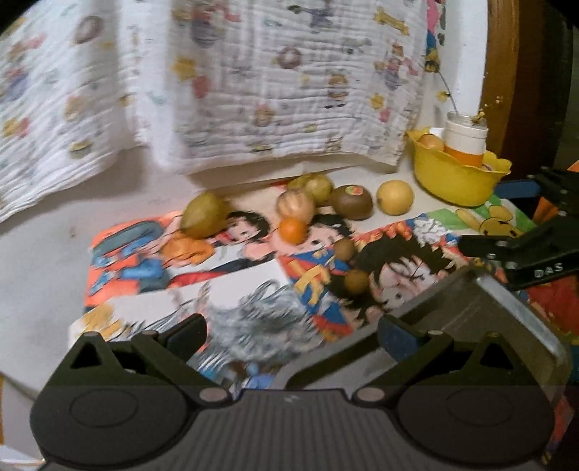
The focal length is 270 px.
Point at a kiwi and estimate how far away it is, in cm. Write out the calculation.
Location: (352, 202)
Opposite edges: (328, 199), (373, 205)
Size in pixels = sqrt((373 - 328)**2 + (205 - 199)**2) = 45 px
Physical size ~ 6.5 cm
Depth = focal length * physical size / size in pixels = 270 * 6.5 / 45 = 39.0 cm
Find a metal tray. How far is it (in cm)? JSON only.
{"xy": [507, 319], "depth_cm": 23.6}
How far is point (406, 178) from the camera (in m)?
0.505
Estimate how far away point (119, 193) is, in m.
0.322
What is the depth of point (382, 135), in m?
0.416
